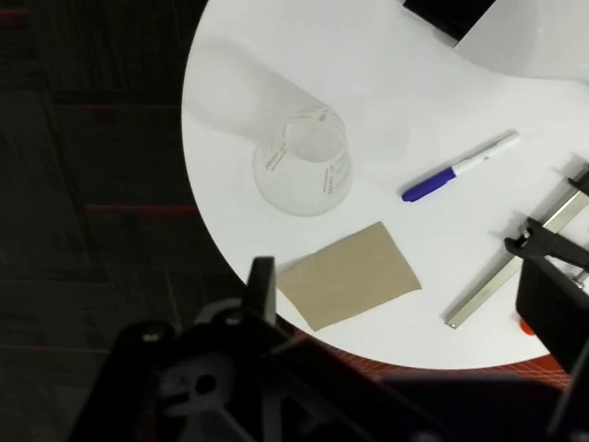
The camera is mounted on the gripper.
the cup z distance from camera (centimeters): 50.4
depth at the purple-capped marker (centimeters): 48.9
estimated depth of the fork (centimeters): not found
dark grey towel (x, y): no dark grey towel in view
